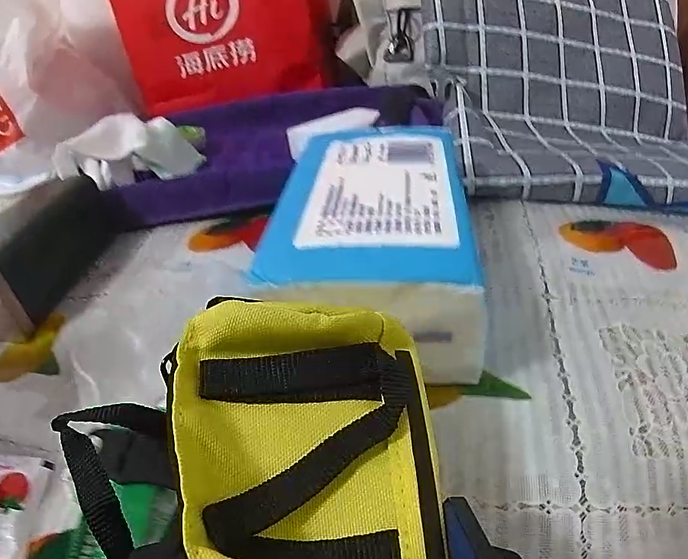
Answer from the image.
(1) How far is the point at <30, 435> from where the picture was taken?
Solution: The point at <30, 435> sits about 19.4 centimetres away.
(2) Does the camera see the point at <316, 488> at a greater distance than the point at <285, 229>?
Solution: no
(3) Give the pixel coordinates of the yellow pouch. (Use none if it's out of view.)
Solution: <310, 508>
